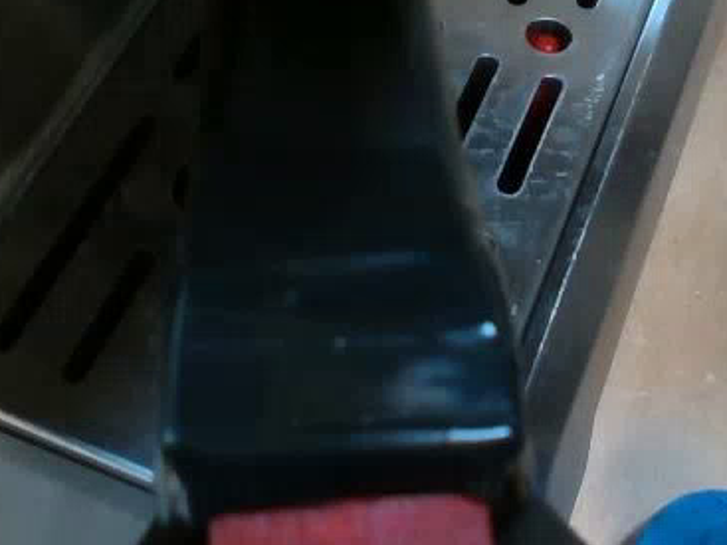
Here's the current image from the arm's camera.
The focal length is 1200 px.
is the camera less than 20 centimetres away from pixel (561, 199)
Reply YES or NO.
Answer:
NO
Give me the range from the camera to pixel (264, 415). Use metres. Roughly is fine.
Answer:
~0.09 metres
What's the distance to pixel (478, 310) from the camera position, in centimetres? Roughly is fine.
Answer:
~9 centimetres
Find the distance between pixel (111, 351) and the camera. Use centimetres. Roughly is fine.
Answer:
~24 centimetres
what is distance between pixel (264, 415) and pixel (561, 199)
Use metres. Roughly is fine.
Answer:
~0.19 metres
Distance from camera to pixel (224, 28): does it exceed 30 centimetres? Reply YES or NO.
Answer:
NO
